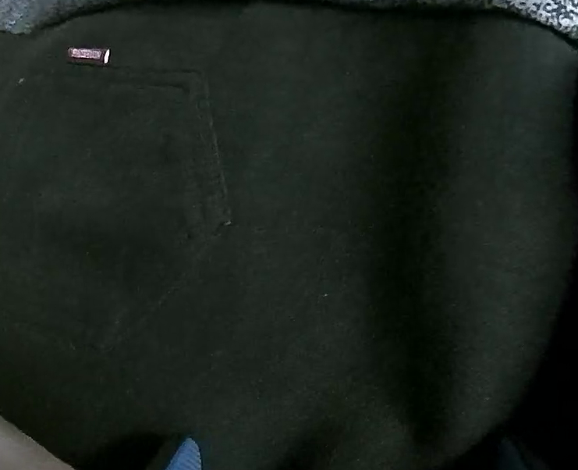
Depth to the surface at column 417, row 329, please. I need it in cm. 10.5 cm
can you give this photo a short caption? a dark piece of clothing with a sewn-on pocket and a tiny tag, seen up close.
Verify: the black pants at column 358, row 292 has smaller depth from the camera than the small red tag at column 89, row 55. Yes
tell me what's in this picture a close-up of a dark garment with a stitched pocket and a little reddish tag, with some speckled grey material along the top and a blue tip poking in at the bottom.
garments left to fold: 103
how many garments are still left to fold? there are 103 garments left to fold.
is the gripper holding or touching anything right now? only a blue tip shows at the bottom edge, and it's not clear whether it's touching the dark fabric in front of it.
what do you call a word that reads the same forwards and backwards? it's called a palindrome.
